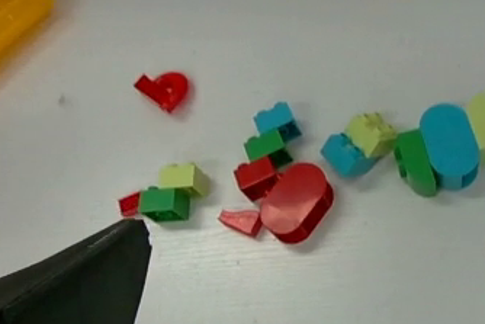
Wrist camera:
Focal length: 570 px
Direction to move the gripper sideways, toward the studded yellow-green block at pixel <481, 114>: right.
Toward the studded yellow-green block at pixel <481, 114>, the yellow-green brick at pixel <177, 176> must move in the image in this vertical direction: up.
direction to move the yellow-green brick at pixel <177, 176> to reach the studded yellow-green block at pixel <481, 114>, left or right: right
